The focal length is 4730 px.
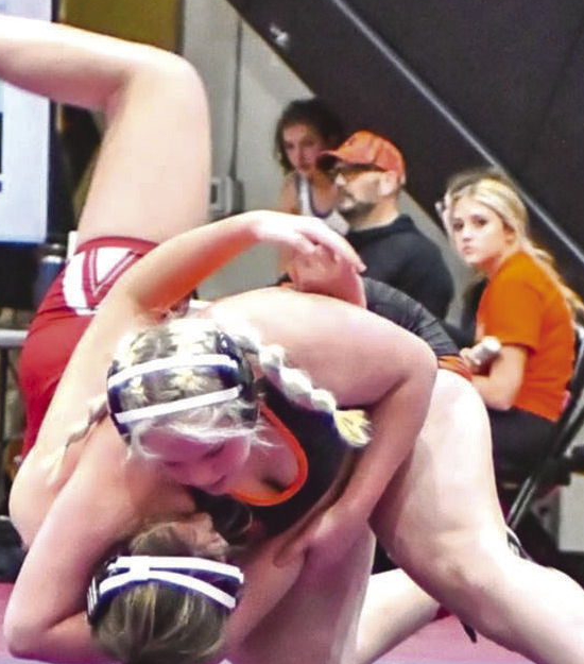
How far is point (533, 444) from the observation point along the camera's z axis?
12.9m

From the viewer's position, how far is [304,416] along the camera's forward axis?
635cm

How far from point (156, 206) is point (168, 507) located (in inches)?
73.1

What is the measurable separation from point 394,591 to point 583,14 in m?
6.74

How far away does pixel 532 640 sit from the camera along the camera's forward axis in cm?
642

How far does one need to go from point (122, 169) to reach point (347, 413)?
5.28 ft

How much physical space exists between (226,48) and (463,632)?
6046 mm

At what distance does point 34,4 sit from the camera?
15200mm

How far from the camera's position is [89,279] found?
7.77 metres

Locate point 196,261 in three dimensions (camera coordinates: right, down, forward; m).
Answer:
(-0.13, -0.09, 6.41)

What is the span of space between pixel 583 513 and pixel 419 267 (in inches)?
145

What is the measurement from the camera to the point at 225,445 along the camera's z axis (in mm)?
5883

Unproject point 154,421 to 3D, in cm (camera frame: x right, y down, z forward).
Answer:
(-17, 11, 585)

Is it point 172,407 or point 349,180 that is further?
point 349,180

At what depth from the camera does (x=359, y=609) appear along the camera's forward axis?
684 centimetres

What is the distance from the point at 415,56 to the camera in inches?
572

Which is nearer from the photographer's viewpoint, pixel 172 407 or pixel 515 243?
pixel 172 407

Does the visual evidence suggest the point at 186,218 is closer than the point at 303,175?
Yes

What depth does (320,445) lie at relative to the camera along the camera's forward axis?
6.41 meters

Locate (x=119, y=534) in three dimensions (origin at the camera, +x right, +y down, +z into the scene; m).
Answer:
(-0.22, 0.26, 6.08)

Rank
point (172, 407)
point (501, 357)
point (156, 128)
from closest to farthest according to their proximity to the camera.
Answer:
point (172, 407) < point (156, 128) < point (501, 357)

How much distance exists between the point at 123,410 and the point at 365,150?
714 centimetres

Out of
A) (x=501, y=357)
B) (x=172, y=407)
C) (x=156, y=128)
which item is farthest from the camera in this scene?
(x=501, y=357)
